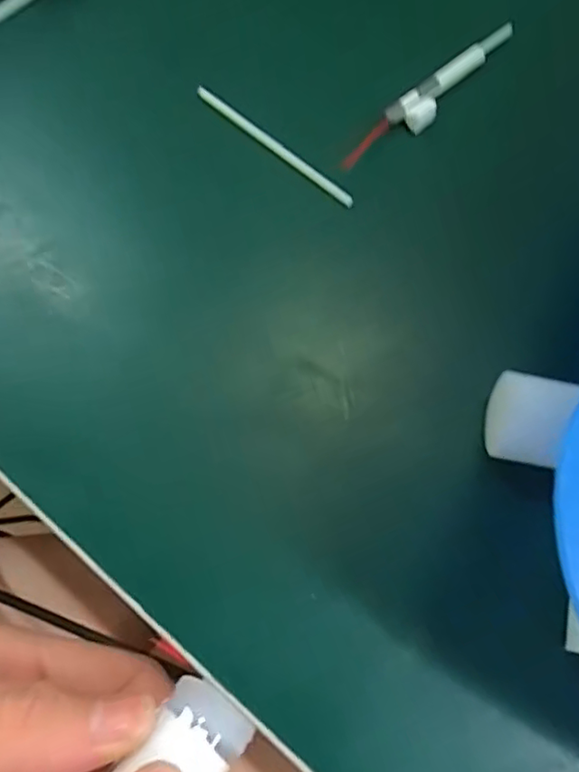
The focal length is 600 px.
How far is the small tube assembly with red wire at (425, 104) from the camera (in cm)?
18.9
